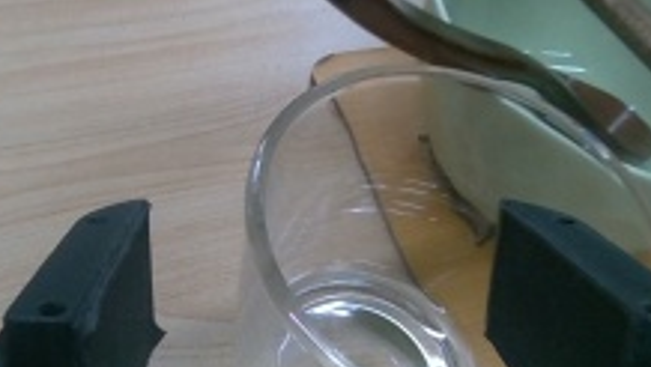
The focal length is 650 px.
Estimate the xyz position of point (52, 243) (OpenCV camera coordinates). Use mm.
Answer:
(-80, 18, 182)

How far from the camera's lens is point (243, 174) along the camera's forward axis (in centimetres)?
21.4

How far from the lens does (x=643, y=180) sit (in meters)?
0.143

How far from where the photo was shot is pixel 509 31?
0.238 m

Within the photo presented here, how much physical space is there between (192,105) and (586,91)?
13.0 cm

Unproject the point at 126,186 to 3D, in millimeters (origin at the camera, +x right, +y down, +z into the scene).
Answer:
(-63, 1, 200)

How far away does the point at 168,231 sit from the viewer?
194 mm

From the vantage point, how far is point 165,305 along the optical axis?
179 millimetres

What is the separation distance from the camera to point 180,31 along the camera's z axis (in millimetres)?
250

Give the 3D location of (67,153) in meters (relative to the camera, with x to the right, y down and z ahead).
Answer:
(-0.084, -0.010, 0.203)

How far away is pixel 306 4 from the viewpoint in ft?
0.906

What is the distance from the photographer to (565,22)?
24.4cm

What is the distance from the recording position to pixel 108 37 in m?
0.239

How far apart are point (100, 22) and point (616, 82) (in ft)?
0.635

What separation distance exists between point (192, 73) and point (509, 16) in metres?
0.114
